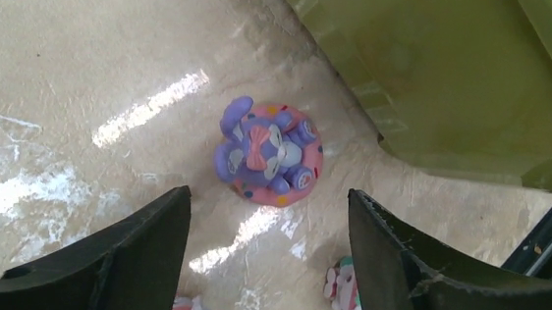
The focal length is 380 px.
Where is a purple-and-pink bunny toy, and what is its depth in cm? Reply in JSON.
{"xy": [261, 151], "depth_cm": 18.9}
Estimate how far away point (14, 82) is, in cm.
19.9
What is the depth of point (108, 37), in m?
0.216
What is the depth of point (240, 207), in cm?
23.5
